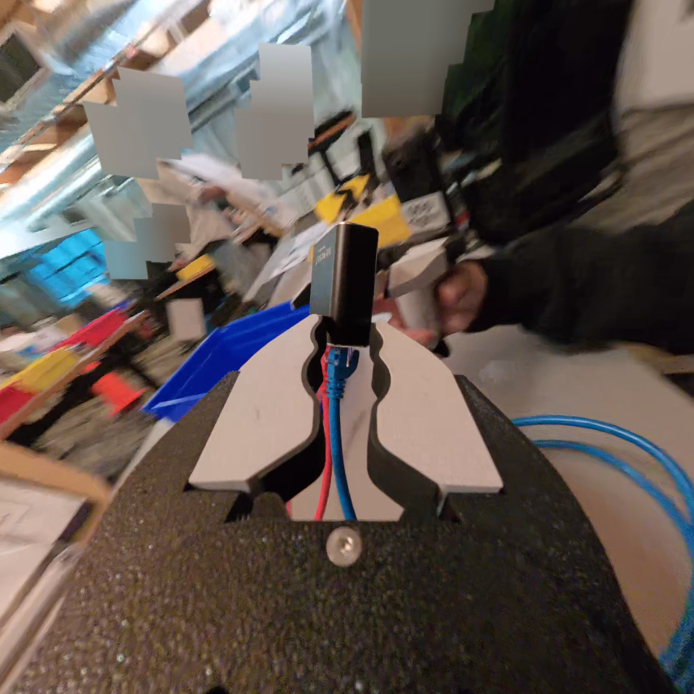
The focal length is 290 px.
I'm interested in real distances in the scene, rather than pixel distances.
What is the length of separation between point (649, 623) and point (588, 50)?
47.72 inches

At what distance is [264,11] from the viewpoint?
3989mm

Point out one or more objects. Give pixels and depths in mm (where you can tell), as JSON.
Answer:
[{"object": "blue cord", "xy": [335, 425]}, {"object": "switch", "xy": [343, 278], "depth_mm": 132}]

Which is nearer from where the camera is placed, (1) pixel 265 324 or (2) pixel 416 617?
(2) pixel 416 617

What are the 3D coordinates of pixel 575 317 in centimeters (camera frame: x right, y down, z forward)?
(20.5, -2.6, 26.2)

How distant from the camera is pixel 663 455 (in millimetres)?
191

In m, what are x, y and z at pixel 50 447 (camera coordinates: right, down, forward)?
(-3.199, 1.082, 3.141)

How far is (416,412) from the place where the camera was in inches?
3.11

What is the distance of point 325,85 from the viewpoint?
497.2 cm

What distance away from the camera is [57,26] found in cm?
239.3

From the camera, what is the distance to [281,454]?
6.8 cm

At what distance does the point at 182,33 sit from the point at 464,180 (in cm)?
553.2

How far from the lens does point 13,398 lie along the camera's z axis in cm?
133.4

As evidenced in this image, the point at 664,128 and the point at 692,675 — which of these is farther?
the point at 664,128

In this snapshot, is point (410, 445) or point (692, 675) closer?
point (410, 445)

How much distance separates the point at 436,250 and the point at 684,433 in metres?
0.22

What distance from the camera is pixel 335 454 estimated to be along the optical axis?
0.14m
